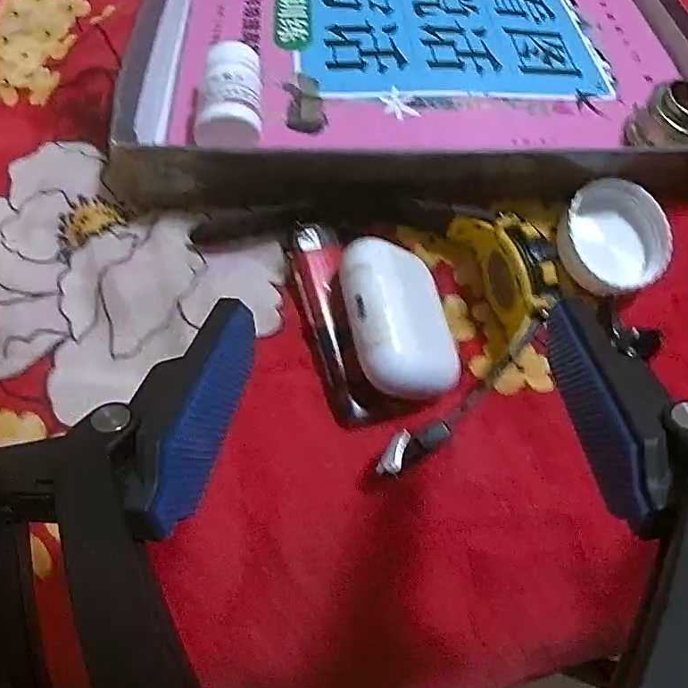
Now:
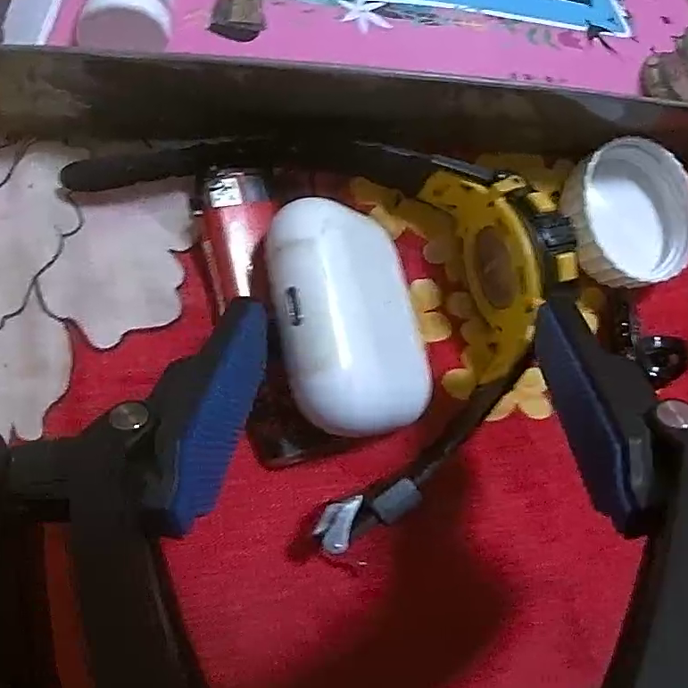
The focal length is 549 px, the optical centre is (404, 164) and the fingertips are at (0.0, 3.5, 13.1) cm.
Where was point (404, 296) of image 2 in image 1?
[439, 306]
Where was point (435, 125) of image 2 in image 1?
[456, 183]
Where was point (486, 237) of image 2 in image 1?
[494, 259]
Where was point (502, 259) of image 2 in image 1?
[505, 272]
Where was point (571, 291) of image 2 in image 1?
[557, 292]
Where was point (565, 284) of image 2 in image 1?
[550, 286]
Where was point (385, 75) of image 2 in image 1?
[418, 153]
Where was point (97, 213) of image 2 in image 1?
[216, 259]
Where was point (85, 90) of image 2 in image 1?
[202, 174]
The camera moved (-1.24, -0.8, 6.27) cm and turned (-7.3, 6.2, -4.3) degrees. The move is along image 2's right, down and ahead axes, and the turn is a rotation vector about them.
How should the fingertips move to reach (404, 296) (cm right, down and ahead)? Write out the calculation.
In image 1: (439, 306)
Lens distortion: small
With the camera's turn undone = (439, 306) rotated by (7.3, -6.2, 4.3) degrees = (371, 233)
Parallax in y = 233 − 296 = -63 px
Pixels from centre = 233 − 164 = 69 px
Depth = (focal length × move down − pixels from centre × move ahead) ÷ parallax = (549 × (-0.8) − 69 × 6.27) ÷ (-63) = (-439.2 − 432.63) ÷ (-63) = -871.83 ÷ (-63) = 13.8 cm
Right of the camera = (x − centre x) × depth ÷ focal length = (404 − 404) × 13.8 ÷ 549 = 0.0 cm
Down from the camera = (y − centre y) × depth ÷ focal length = (296 − 164) × 13.8 ÷ 549 = 3.3 cm
From the fingertips = (right, down, depth) − fingertips = (0.0, 3.3, 13.8) − (0.0, 3.5, 13.1) = (0.0, -0.2, 0.7) cm
Between the fingers? maybe
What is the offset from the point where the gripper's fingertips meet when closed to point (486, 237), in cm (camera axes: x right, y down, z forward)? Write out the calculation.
In image 1: (494, 259)
Lens distortion: small
With the camera's turn undone = (494, 259) rotated by (7.3, -6.2, 4.3) degrees = (428, 192)
Parallax in x = 428 − 486 = -58 px
Pixels from centre = 428 − 404 = 24 px
Depth = (focal length × move right − pixels from centre × move ahead) ÷ parallax = (549 × (-1.24) − 24 × 6.27) ÷ (-58) = (-680.76 − 150.48) ÷ (-58) = -831.24 ÷ (-58) = 14.3 cm
Right of the camera = (x − centre x) × depth ÷ focal length = (486 − 404) × 14.3 ÷ 549 = 2.1 cm
Down from the camera = (y − centre y) × depth ÷ focal length = (237 − 164) × 14.3 ÷ 549 = 1.9 cm
From the fingertips = (right, down, depth) − fingertips = (2.1, 1.9, 14.3) − (0.0, 3.5, 13.1) = (2.1, -1.6, 1.2) cm
Between the fingers? no
